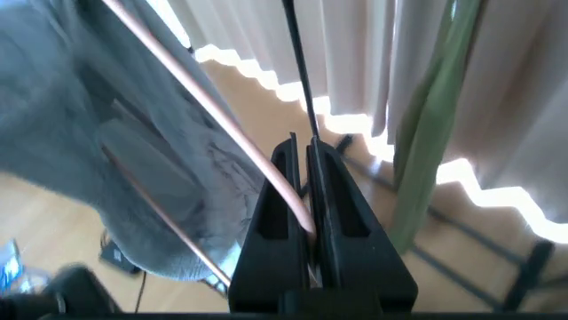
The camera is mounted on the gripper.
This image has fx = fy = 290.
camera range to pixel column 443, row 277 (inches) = 34.7
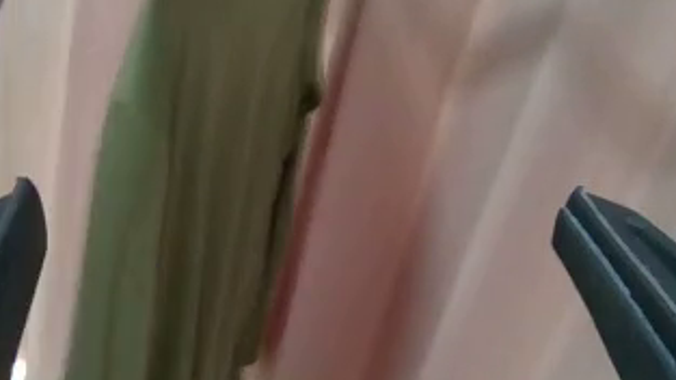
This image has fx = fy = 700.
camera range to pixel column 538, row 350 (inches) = 25.7
